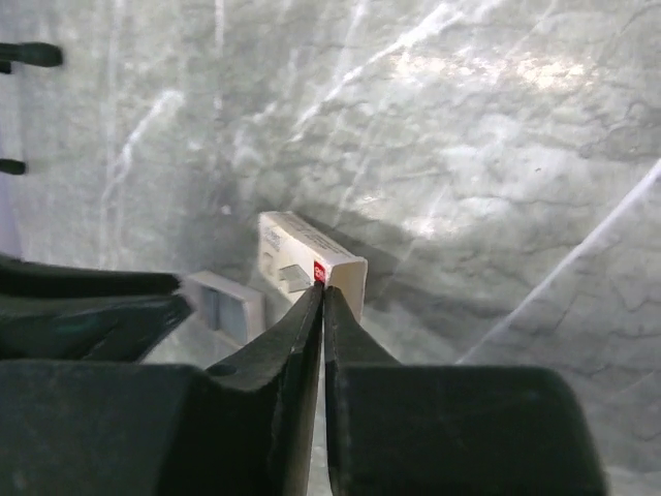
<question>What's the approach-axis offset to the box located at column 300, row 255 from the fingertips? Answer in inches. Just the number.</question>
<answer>0.6</answer>
